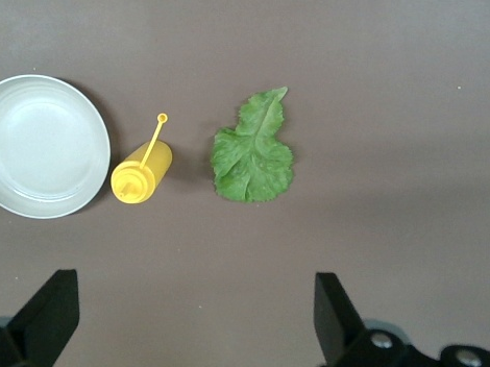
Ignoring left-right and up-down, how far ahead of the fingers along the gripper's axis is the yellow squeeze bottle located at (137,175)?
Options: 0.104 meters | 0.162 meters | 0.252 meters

0.252 meters

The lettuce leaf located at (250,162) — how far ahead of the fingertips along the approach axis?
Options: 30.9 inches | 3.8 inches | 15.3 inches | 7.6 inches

15.3 inches

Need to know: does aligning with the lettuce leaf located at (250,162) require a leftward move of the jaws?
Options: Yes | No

No

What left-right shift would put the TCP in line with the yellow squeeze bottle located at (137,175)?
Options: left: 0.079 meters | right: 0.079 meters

left: 0.079 meters

